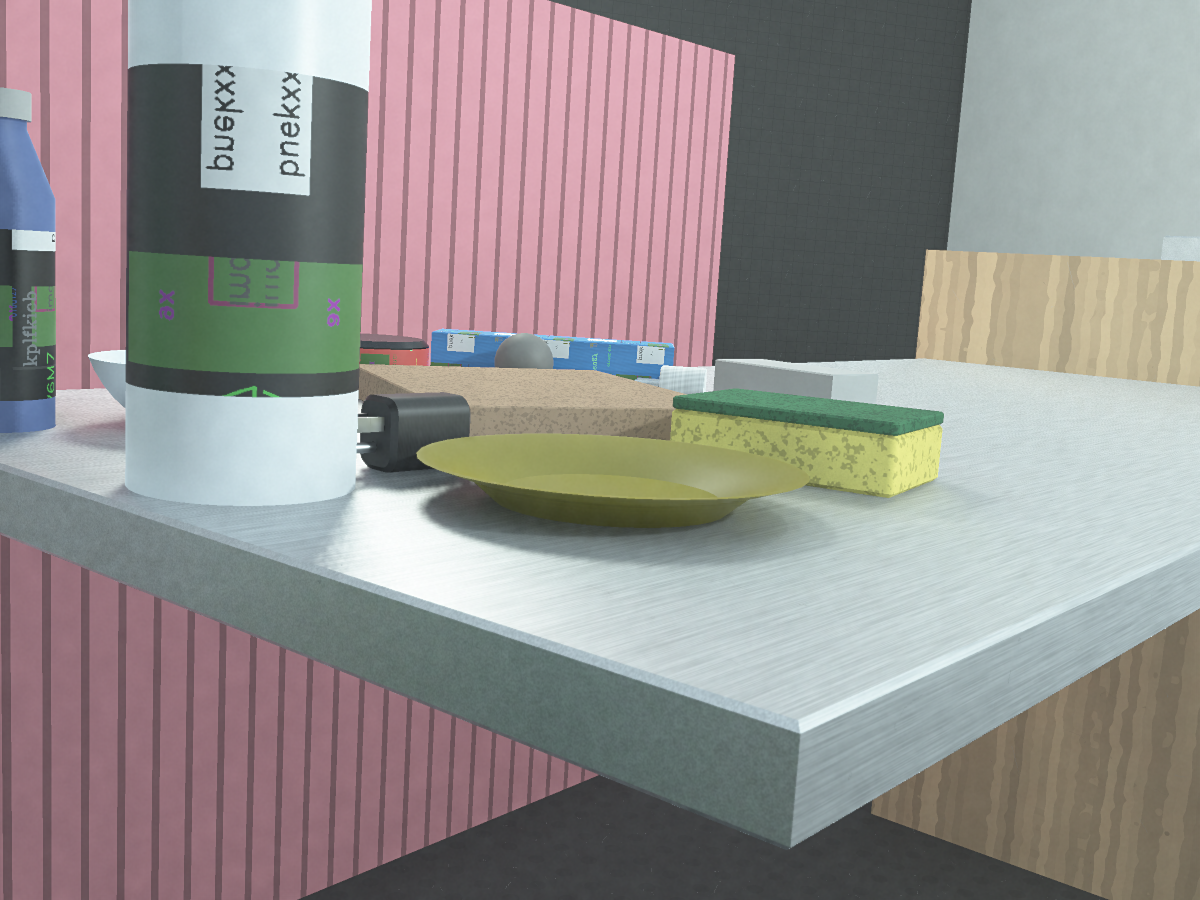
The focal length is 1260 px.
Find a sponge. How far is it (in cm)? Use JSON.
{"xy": [819, 437], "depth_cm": 57.3}
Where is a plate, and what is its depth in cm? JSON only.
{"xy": [612, 477], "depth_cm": 54.6}
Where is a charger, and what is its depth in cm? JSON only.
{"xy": [679, 379], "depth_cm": 89.3}
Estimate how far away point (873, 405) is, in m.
0.625
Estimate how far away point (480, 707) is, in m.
0.335
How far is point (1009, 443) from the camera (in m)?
0.789
